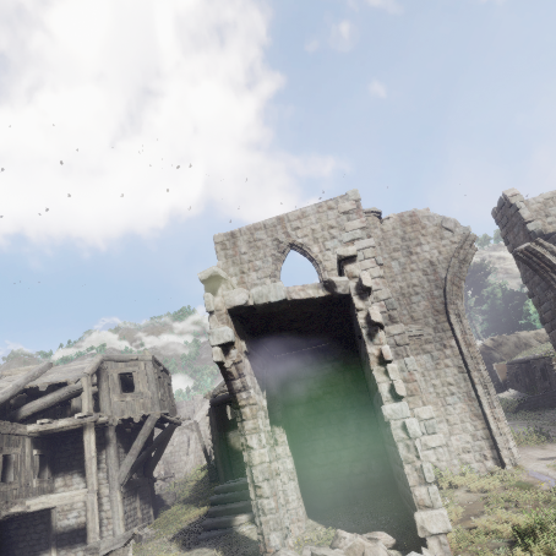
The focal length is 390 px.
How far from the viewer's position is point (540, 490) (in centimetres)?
935

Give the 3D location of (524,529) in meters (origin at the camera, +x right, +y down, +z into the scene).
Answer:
(4.66, 4.80, 7.40)

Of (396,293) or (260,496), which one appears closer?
(260,496)

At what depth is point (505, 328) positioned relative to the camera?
6136 cm

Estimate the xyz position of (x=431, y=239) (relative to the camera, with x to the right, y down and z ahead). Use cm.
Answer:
(555, -130, 1520)

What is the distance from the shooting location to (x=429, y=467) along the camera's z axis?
24.1 feet

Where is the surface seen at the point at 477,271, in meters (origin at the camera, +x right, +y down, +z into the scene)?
(27.95, -0.51, 58.99)

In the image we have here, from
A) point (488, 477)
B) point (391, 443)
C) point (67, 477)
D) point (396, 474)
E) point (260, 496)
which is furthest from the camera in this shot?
point (67, 477)

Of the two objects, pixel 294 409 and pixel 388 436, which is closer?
pixel 388 436

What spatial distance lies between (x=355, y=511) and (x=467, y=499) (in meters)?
2.90

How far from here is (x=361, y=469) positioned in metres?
12.2

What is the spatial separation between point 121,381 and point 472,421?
15.9m

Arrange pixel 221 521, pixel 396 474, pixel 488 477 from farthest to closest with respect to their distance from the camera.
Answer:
1. pixel 221 521
2. pixel 488 477
3. pixel 396 474

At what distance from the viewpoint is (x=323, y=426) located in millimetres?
12881

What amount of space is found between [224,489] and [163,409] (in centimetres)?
520

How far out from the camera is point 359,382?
43.4 feet

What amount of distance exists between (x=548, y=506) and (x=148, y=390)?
14.6 meters

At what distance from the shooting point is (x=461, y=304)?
14325 mm

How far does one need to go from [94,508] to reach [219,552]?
5.92 meters

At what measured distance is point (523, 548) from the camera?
6522 millimetres

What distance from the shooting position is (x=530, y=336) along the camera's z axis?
43.9 metres

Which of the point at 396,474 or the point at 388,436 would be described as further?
the point at 396,474

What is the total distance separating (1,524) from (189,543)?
28.1 feet
